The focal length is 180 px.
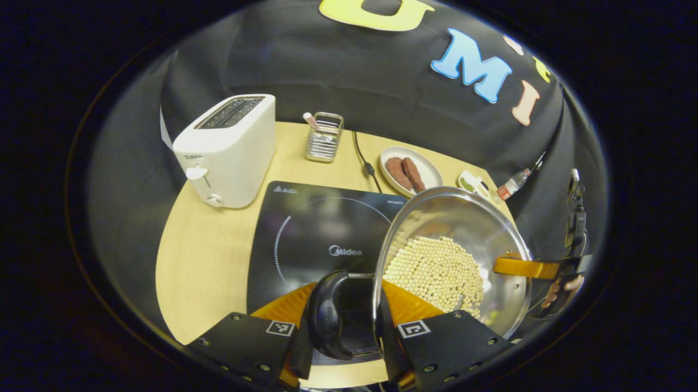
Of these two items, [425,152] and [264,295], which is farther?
[425,152]

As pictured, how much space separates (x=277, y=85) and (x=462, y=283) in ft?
2.316

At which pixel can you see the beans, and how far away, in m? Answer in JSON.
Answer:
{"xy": [436, 273], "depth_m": 0.192}

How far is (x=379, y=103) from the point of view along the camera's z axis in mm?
504

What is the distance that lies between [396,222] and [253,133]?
0.870 feet

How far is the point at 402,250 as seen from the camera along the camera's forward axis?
206mm

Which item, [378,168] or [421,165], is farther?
[421,165]

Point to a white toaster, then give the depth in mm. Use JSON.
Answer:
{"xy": [229, 149], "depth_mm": 191}

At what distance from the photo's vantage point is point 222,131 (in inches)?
7.15

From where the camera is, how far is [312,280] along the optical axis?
0.216 m

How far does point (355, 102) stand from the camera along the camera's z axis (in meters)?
0.495

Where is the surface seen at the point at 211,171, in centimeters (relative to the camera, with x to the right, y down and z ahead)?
(-20.6, -4.8, 19.9)

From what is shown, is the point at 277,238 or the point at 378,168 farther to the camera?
the point at 378,168

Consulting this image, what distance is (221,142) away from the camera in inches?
6.94

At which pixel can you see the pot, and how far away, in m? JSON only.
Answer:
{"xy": [453, 255], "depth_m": 0.217}

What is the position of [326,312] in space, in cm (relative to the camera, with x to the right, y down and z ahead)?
(-1.3, 7.9, 8.6)

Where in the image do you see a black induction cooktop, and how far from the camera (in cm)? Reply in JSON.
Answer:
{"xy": [311, 228], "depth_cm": 26.7}

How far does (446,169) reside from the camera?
61.2cm

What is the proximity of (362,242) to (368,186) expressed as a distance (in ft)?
0.654

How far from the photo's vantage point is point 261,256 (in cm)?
21.8

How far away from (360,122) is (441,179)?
36.0cm
